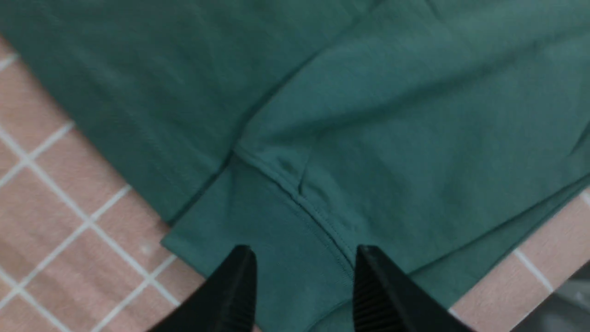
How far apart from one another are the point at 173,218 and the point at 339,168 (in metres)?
0.086

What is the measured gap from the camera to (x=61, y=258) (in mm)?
200

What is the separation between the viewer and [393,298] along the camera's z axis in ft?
0.279

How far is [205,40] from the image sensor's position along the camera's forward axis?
0.205 m

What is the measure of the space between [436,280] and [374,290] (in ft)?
0.478

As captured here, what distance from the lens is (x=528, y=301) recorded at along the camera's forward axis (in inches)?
8.96

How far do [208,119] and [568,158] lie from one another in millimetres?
186

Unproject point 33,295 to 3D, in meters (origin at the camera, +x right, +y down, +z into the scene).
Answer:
(-0.126, 0.059, 0.199)

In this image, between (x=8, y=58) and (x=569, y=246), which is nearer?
(x=8, y=58)

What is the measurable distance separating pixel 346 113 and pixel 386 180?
0.040 metres

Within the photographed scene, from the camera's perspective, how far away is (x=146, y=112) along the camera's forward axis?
20.2 cm

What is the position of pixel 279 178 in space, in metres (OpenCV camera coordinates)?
(-0.009, 0.004, 0.210)

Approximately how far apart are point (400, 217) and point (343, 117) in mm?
59

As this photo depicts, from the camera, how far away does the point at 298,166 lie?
0.212 metres

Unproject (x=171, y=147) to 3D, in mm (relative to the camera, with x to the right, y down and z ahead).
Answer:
(-61, -12, 204)

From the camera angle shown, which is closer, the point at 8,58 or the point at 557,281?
the point at 8,58

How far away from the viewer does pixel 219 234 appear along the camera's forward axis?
8.26 inches

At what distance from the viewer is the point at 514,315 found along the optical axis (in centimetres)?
22.7

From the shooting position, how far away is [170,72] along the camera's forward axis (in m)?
0.203
